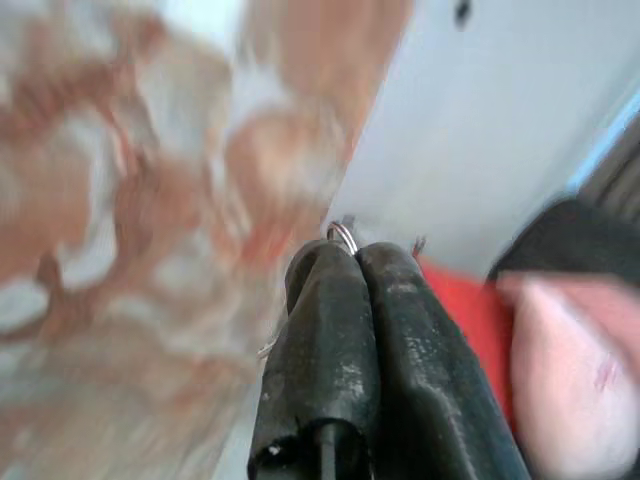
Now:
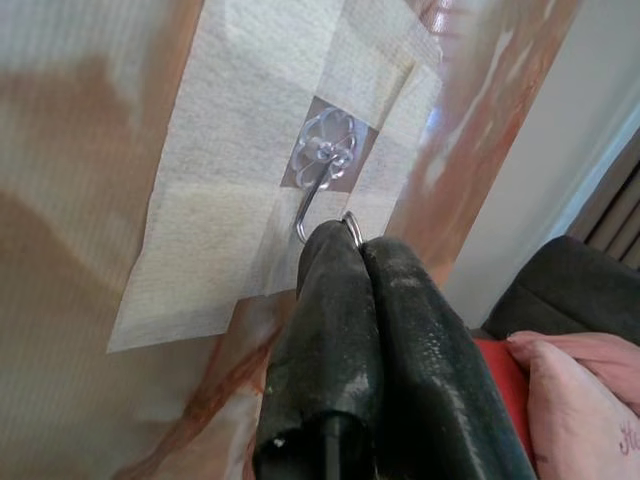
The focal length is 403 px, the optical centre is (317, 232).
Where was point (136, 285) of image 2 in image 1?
out of view
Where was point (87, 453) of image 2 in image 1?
out of view
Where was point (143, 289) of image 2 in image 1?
out of view
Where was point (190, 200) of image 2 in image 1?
out of view
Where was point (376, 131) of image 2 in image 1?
out of view
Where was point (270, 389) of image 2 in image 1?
on the gripper
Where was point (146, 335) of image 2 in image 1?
out of view
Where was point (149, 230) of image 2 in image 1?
out of view
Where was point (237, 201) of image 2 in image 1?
out of view
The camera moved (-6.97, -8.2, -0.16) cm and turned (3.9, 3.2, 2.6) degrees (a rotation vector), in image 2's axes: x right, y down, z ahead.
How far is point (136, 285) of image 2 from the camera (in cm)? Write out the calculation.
In image 1: out of view, so can't triangulate
Estimated depth: about 8.8 cm
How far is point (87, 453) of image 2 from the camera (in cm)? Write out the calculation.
In image 1: out of view, so can't triangulate
Estimated depth: about 10.0 cm
